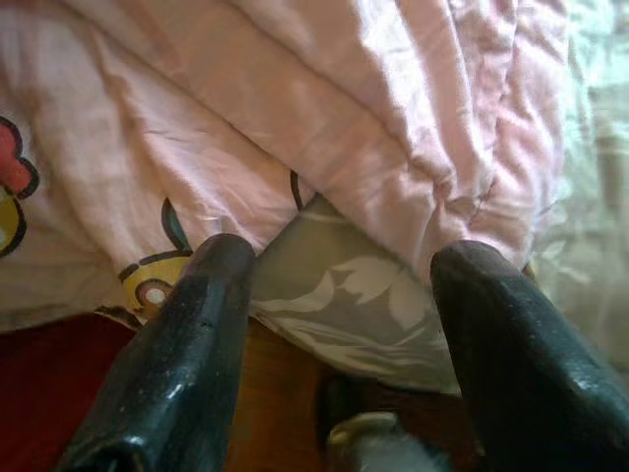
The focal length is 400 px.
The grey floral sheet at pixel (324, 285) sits 11.5 inches from the camera.
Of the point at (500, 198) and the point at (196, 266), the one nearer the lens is the point at (196, 266).
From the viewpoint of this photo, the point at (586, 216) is 10.7 inches away.
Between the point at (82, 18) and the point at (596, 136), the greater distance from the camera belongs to the point at (596, 136).
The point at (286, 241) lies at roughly 10.5 inches from the camera.
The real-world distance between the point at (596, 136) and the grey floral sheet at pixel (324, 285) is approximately 8.9 inches.
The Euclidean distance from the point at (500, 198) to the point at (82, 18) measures 10.0 inches.
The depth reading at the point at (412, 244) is 9.6 inches.
